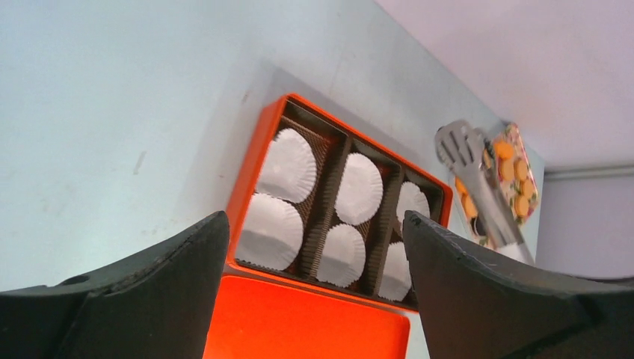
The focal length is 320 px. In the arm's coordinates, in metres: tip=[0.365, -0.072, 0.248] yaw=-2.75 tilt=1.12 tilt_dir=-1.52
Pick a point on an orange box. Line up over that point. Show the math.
Orange box: pixel (269, 123)
Spot straight below the gripper: (193, 221)
Gap right in the image ≈ 0.065 m
Gap up in the image ≈ 0.107 m
Image right, in the arm's axes = (cos(yaw), sin(yaw)) = (cos(-2.75), sin(-2.75)) = (-0.924, -0.382)
Image up, in the arm's axes = (-sin(yaw), cos(yaw)) = (0.382, -0.924)
Move = gap right * image right + gap up * image up = 0.065 * (-0.924, -0.382) + 0.107 * (0.382, -0.924) = (-0.019, -0.124) m
Goal = tip + move = (0.365, -0.072) + (-0.019, -0.124) = (0.346, -0.196) m
Distance to move = sqrt((-0.019)^2 + (-0.124)^2) = 0.125 m
Already lined up (within 0.02 m)? 0.125 >= 0.02, so no
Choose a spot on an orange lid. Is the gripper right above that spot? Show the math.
Orange lid: pixel (278, 321)
Spot straight below the gripper: (193, 221)
Gap right in the image ≈ 0.104 m
Gap up in the image ≈ -0.121 m
Image right, in the arm's axes = (cos(yaw), sin(yaw)) = (cos(-2.75), sin(-2.75)) = (-0.924, -0.382)
Image up, in the arm's axes = (-sin(yaw), cos(yaw)) = (0.382, -0.924)
Move = gap right * image right + gap up * image up = 0.104 * (-0.924, -0.382) + (-0.121) * (0.382, -0.924) = (-0.142, 0.072) m
Goal = tip + move = (0.365, -0.072) + (-0.142, 0.072) = (0.223, 0.000) m
Distance to move = sqrt((-0.142)^2 + 0.072^2) = 0.159 m
Lined up (within 0.02 m)? 0.159 >= 0.02, so no
